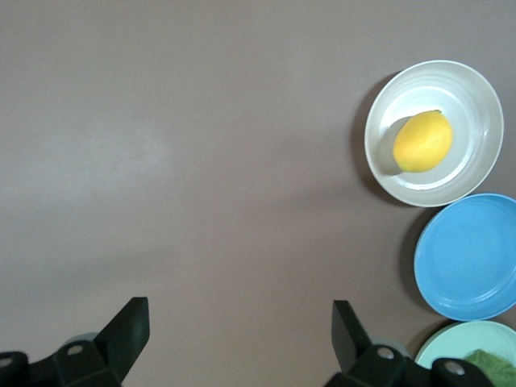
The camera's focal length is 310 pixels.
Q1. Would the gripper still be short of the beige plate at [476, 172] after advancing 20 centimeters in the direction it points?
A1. Yes.

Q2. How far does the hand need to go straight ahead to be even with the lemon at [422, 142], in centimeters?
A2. 23

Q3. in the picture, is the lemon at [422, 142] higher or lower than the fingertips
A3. Higher.

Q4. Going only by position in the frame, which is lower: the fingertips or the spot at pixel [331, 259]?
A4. The fingertips.

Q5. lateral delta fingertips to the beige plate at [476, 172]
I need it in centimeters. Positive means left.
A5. -32

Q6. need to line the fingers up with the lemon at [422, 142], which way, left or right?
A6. right

